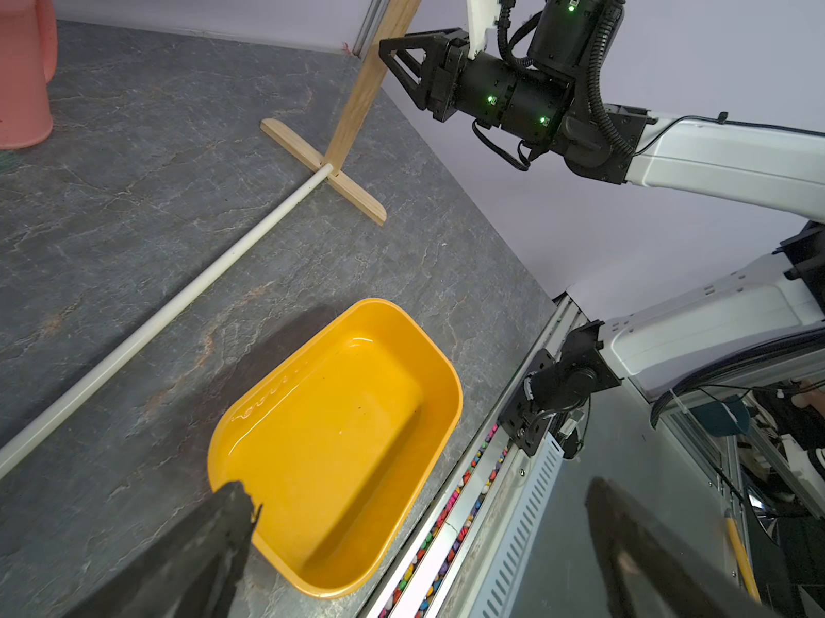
The side offset from the fingertips to the yellow tray seen at (x=330, y=441) works out to 8 cm to the left.
The yellow tray seen at (x=330, y=441) has a depth from the camera of 36 cm.
